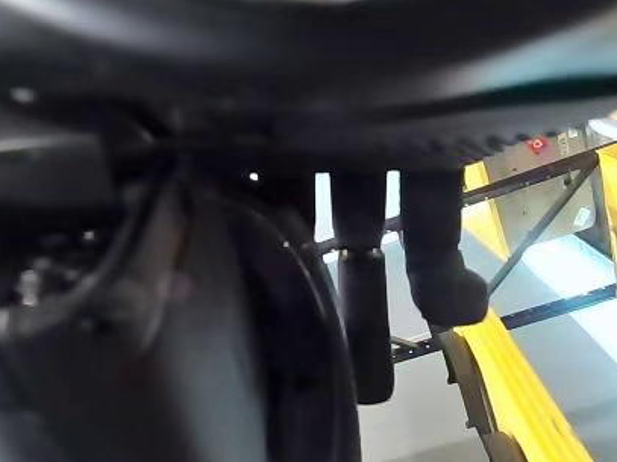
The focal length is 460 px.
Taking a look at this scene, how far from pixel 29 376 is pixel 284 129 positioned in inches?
1.68

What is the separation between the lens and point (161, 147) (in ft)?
0.196

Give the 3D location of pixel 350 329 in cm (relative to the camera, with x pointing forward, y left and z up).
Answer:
(13.3, -1.2, -2.9)

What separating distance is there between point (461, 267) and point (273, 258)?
0.234 feet

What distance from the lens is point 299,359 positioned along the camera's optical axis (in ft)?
0.279

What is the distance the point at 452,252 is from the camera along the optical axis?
12.9 centimetres

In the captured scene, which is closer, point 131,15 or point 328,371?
point 131,15

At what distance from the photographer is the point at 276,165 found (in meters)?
0.074

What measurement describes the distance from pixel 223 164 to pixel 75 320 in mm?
32

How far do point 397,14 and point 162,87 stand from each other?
0.091 ft

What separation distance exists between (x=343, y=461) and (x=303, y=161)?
0.060 m

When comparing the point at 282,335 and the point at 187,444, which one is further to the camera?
the point at 282,335

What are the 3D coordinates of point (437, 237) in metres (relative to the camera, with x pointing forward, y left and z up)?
(0.124, -0.034, -0.002)

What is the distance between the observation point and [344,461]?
9.1 centimetres

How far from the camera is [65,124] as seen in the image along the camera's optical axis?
2.16 inches

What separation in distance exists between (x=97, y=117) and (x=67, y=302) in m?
0.023

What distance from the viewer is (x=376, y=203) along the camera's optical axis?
121 mm

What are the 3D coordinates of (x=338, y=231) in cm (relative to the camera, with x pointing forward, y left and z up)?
(12.7, -0.8, 0.0)

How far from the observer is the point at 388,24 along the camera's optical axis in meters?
0.052

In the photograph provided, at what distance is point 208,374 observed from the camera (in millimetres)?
61
